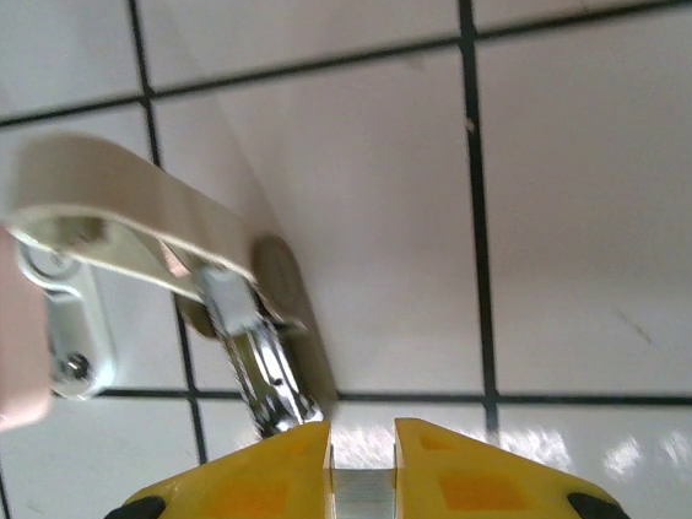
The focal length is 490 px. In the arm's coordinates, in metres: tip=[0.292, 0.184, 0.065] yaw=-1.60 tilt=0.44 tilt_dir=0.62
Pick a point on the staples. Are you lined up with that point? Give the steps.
Staples: at (363, 514)
Where the gripper would land: (410, 360)
Offset right in the image: about 0.000 m
Offset up in the image: about -0.013 m
Image right, in the arm's axes = (cos(yaw), sin(yaw)) = (cos(-1.60), sin(-1.60)) = (-0.029, -1.000)
Image up, in the arm's axes = (-sin(yaw), cos(yaw)) = (1.000, -0.029)
Move = offset right * image right + offset up * image up = 0.000 * (-0.029, -1.000) + (-0.013) * (1.000, -0.029) = (-0.013, 0.000) m
Target = tip + move = (0.292, 0.184) + (-0.013, 0.000) = (0.279, 0.184) m
Length of the move = sqrt((-0.013)^2 + 0.000^2) = 0.013 m
Lined up (within 0.02 m)? 0.013 < 0.02, so yes
